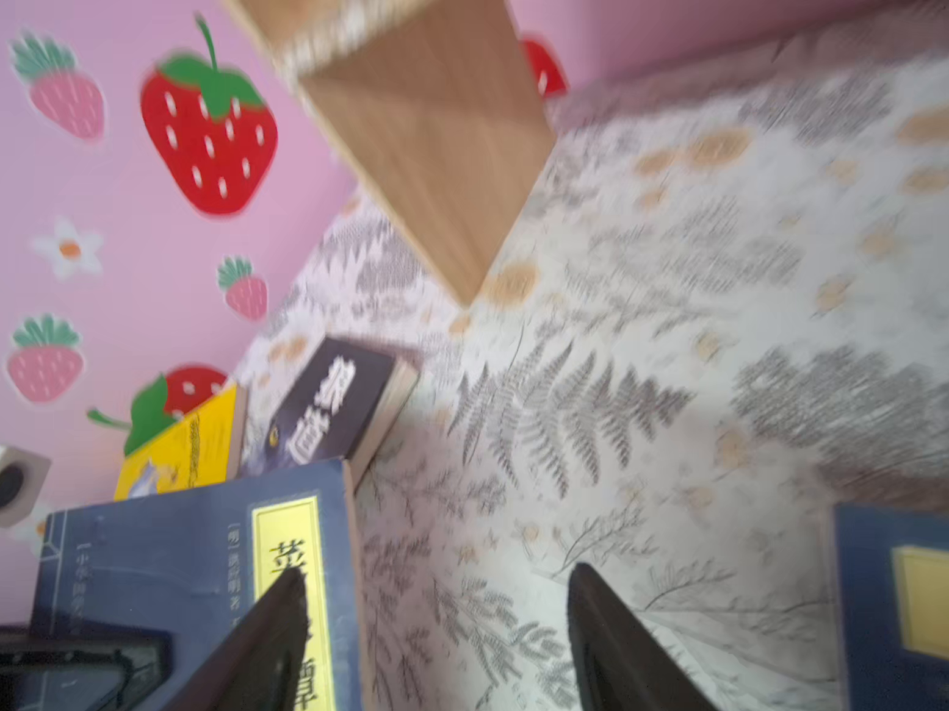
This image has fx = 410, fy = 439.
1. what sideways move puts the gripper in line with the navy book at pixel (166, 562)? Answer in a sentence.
For the fingers to line up with the navy book at pixel (166, 562), the hand should shift 11.8 centimeters left.
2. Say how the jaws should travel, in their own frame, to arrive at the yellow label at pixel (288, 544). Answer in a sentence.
In the gripper frame, the offset from the fingertips to the yellow label at pixel (288, 544) is 6.5 centimeters left, 6.5 centimeters down and 6.8 centimeters forward.
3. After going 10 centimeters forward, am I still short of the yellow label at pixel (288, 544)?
no
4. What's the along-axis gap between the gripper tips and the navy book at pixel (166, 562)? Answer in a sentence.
The forward distance from the fingertips along the tool axis to the navy book at pixel (166, 562) is 6.3 centimeters.
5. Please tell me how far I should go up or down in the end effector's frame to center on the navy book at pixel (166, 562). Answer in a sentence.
The TCP, moving up or down in the gripper's frame to center on the navy book at pixel (166, 562), needs to go 7.0 centimeters down.
